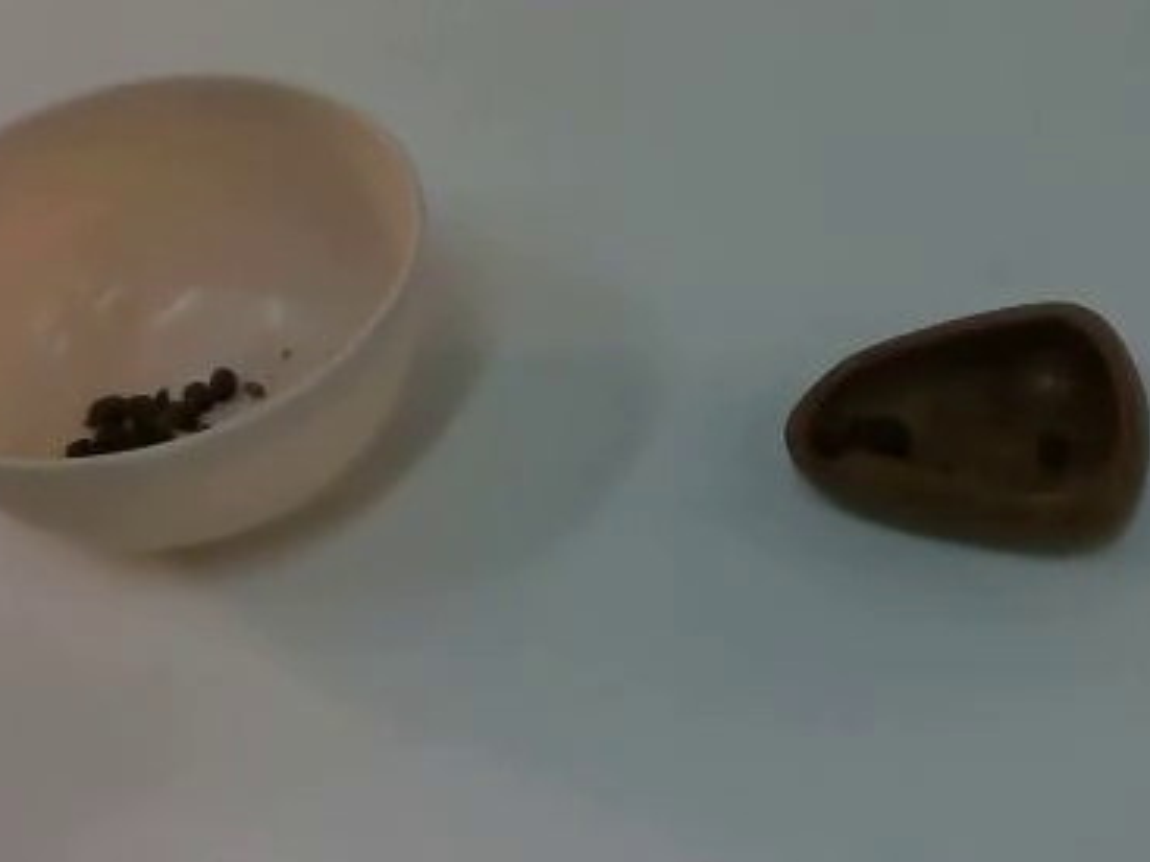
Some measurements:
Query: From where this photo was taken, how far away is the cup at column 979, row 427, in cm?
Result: It's about 51.6 cm away.
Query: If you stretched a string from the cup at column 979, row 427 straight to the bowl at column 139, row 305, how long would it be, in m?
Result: That's roughly 0.245 m.
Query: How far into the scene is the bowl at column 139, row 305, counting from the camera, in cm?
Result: 55.4 cm.
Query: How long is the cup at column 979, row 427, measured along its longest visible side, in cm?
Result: It's about 9.5 cm long.
